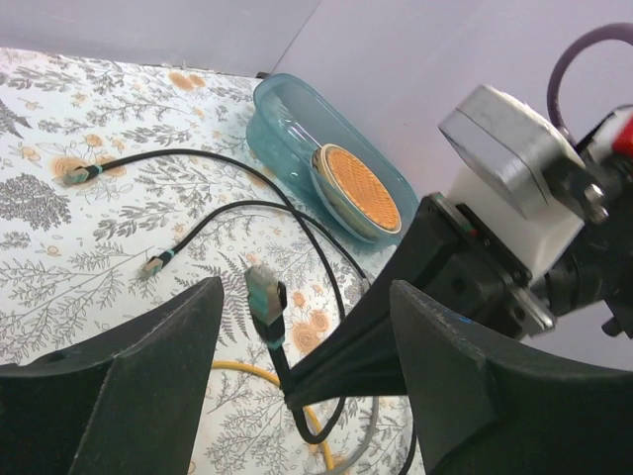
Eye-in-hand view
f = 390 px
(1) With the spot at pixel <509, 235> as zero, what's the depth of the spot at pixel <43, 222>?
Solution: roughly 177 millimetres
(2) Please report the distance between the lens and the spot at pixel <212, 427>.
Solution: roughly 336 millimetres
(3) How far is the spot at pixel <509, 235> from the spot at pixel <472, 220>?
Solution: roughly 19 millimetres
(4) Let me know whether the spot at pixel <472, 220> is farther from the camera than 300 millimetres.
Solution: no
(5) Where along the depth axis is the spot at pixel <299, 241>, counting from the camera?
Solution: roughly 575 millimetres
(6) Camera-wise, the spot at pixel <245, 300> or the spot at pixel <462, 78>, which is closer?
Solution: the spot at pixel <245, 300>
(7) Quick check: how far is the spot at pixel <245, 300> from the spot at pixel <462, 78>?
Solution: roughly 562 millimetres
